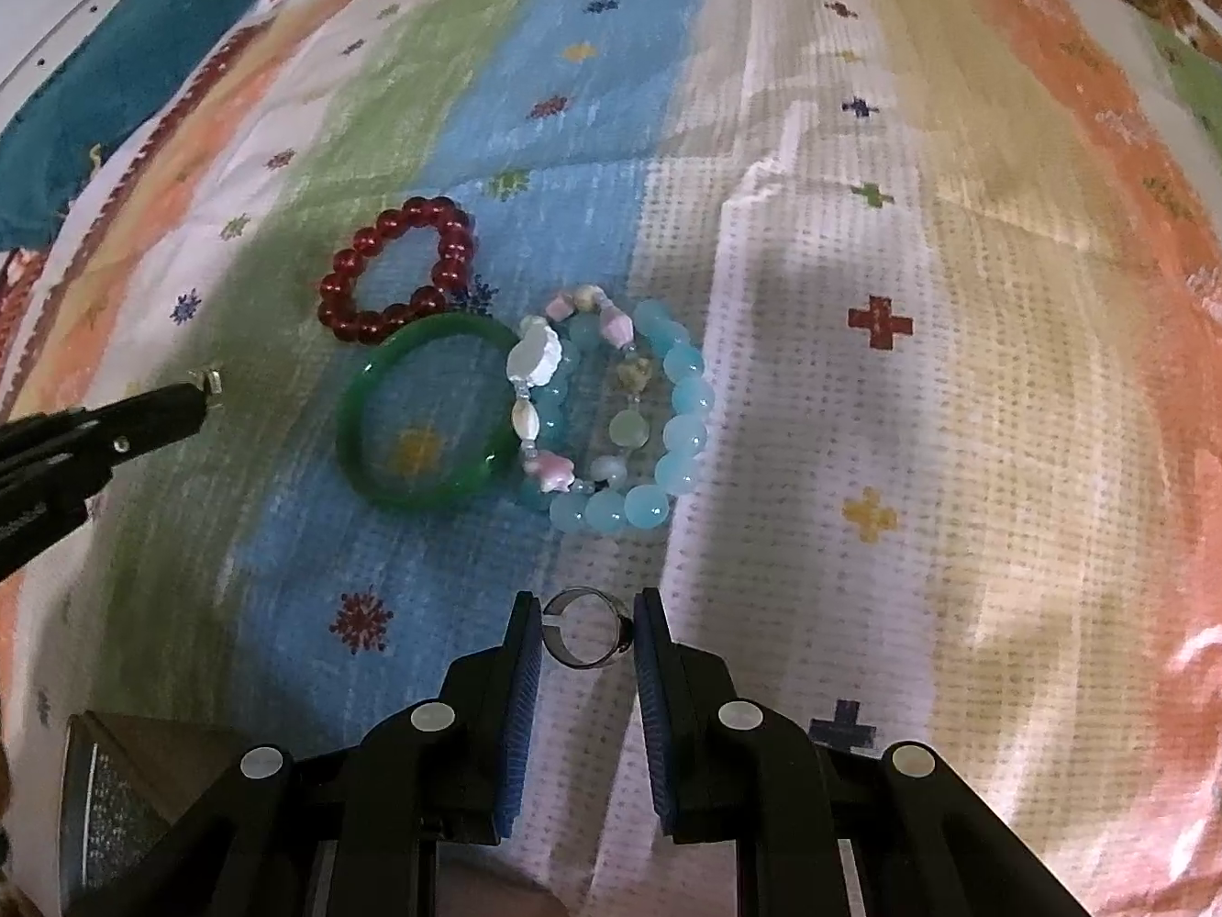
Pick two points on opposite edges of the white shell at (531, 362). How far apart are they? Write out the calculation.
Real size ≈ 1.9 cm
Edge pixels: (519, 382), (553, 328)
Size in pixels = √((553 − 519)² + (382 − 328)²) = 64 px
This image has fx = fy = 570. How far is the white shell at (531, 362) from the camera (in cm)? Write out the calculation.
Distance from the camera = focal length × real size / size in pixels = 570 × 1.9 / 64 = 16.9 cm
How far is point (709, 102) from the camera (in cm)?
19.9
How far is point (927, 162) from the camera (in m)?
0.166
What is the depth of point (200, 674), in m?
0.165
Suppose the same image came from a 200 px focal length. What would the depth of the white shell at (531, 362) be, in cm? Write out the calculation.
Distance from the camera = focal length × real size / size in pixels = 200 × 1.9 / 64 = 5.9 cm
